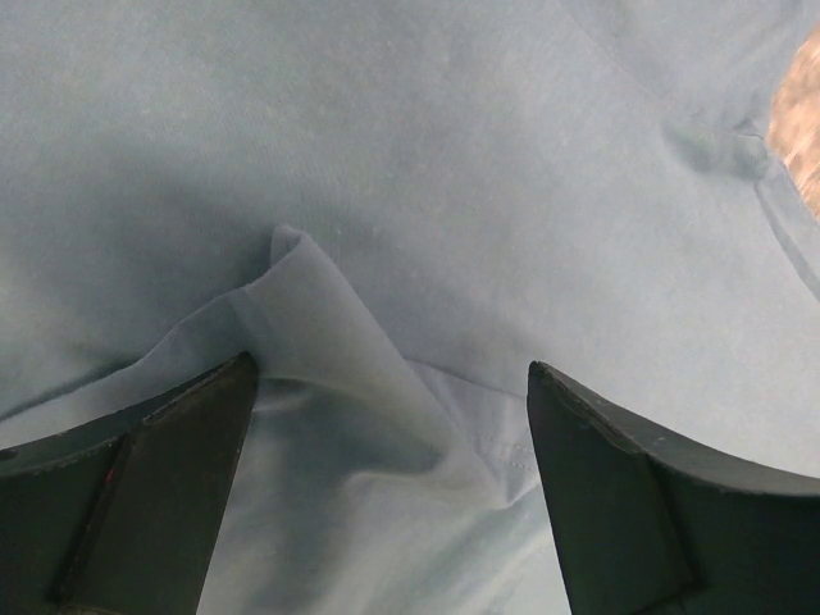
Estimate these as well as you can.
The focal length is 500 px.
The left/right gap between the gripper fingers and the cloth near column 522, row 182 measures 5 centimeters to the right.
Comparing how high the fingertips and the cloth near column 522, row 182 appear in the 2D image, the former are lower.
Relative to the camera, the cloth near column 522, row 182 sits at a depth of 18 centimeters.
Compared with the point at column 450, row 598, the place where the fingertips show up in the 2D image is higher.
